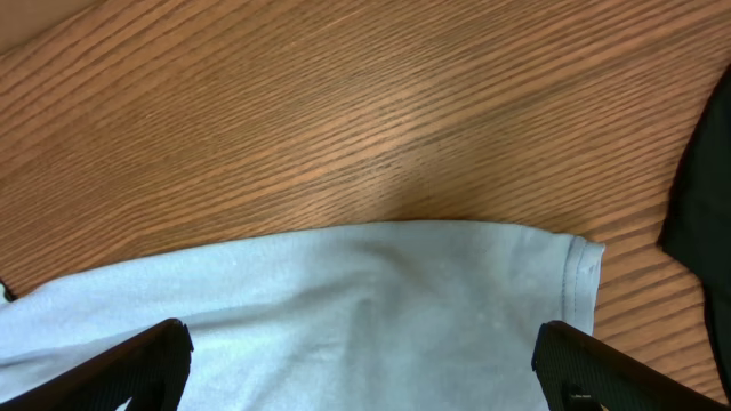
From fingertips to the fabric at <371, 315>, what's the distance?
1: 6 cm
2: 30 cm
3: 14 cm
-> 3
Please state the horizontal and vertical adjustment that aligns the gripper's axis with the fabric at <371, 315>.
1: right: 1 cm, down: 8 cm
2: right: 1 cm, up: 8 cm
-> 1
